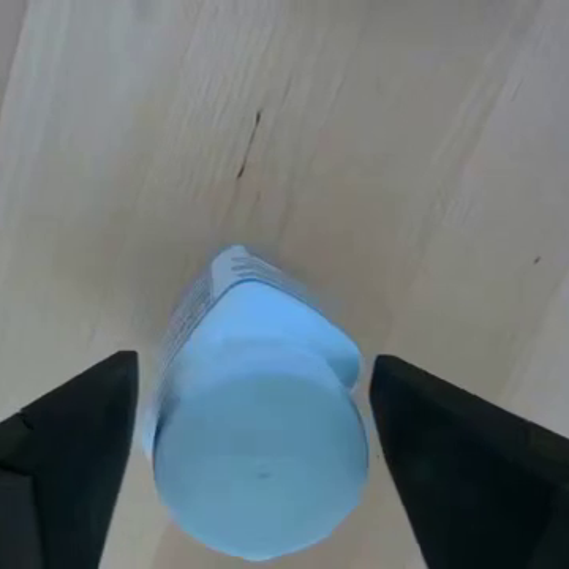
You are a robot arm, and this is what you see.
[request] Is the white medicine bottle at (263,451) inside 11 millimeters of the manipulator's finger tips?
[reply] no
